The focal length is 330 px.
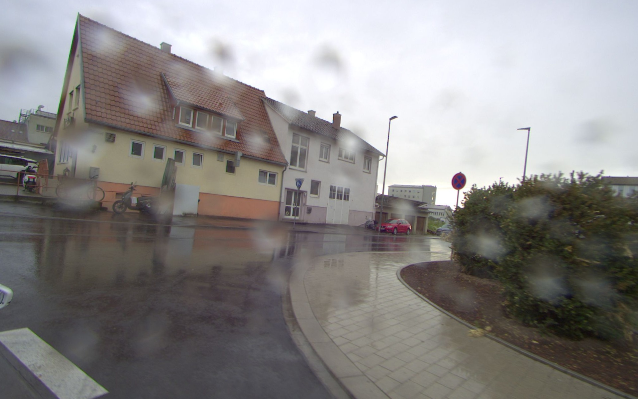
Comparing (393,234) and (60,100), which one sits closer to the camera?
(60,100)

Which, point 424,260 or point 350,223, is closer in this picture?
point 424,260

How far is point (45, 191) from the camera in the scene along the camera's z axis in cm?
1425

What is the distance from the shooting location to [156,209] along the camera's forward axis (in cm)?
1566

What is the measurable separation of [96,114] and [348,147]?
18.4m

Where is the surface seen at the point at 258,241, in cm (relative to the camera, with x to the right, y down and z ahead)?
(-422, 215, 2218)

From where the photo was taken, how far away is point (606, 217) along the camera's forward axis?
4440 mm

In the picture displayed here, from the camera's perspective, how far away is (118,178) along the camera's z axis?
16.0m

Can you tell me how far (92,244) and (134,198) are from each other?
10.2 ft

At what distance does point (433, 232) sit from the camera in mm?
42116

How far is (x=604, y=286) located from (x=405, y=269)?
16.8 feet

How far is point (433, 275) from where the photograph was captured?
8872 mm

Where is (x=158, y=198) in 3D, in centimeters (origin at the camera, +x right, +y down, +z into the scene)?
(-770, -48, 1556)

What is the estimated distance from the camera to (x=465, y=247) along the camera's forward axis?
8990mm

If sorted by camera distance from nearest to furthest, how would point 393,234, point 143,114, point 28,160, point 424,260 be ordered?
point 424,260, point 143,114, point 28,160, point 393,234

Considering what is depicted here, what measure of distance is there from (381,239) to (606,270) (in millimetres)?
25087

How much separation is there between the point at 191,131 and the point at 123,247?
695 cm

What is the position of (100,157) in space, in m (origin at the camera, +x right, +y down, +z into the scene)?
(-10.31, -2.32, 15.38)

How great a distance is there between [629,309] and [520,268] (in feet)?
4.43

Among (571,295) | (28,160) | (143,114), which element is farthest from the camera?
(28,160)

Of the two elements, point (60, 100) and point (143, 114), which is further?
point (60, 100)

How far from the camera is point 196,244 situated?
62.3 feet

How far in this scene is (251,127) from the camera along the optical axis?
900 inches
